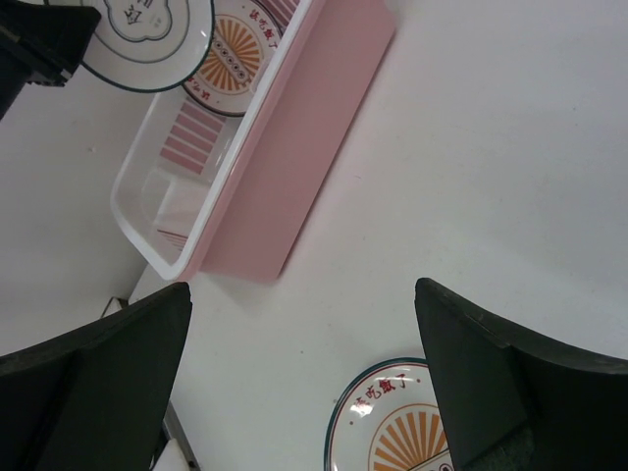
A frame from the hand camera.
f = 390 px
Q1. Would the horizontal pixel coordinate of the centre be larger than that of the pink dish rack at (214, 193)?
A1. yes

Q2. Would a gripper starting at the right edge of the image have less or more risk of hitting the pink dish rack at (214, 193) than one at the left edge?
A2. less

